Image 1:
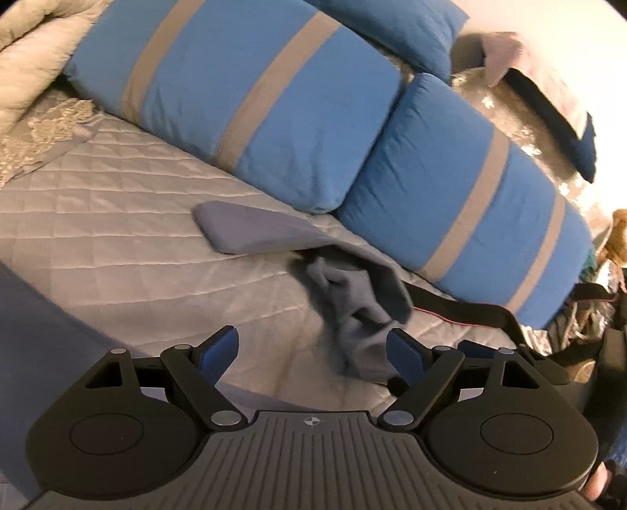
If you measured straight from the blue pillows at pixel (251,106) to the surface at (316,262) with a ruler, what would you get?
26.3 centimeters
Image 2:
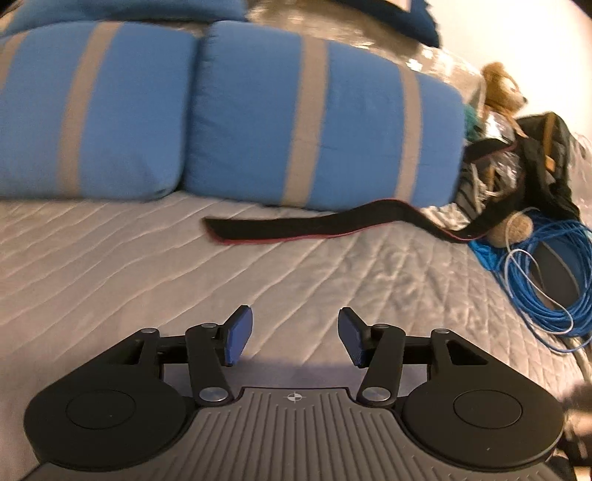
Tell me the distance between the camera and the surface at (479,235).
50.7 centimeters
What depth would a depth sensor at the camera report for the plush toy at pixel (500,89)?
61.6 centimeters
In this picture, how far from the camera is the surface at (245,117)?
39.2 centimeters
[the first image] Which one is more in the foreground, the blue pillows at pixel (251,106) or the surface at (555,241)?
the blue pillows at pixel (251,106)
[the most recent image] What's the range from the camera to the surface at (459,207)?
55.8 centimeters
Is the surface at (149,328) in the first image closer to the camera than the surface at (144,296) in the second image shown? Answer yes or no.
yes
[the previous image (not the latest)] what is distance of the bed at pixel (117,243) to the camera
24.5 centimeters
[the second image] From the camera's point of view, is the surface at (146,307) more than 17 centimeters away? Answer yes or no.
yes
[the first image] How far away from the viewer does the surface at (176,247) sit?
28.5 centimeters
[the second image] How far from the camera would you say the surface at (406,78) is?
44.6 centimeters
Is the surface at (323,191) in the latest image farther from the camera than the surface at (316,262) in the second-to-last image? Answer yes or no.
yes
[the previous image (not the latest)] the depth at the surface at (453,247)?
46.2 centimeters
